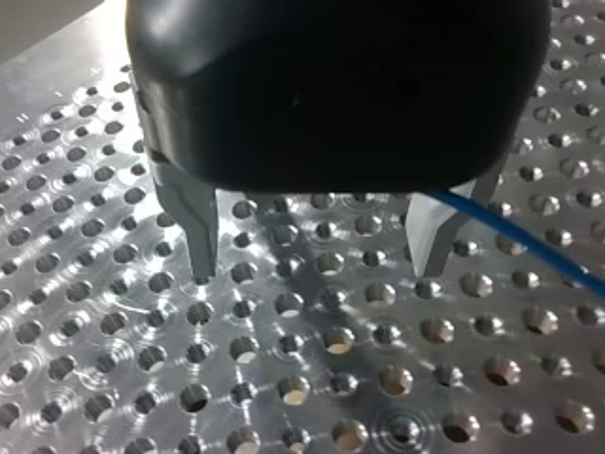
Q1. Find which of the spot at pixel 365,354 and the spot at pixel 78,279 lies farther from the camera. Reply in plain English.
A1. Between the spot at pixel 365,354 and the spot at pixel 78,279, the greater distance from the camera belongs to the spot at pixel 78,279.

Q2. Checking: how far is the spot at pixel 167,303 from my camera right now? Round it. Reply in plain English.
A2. The range from the camera to the spot at pixel 167,303 is 18 centimetres.

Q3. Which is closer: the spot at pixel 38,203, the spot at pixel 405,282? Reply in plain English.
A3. Weighing the spot at pixel 38,203 against the spot at pixel 405,282 for camera distance, the nearer is the spot at pixel 405,282.

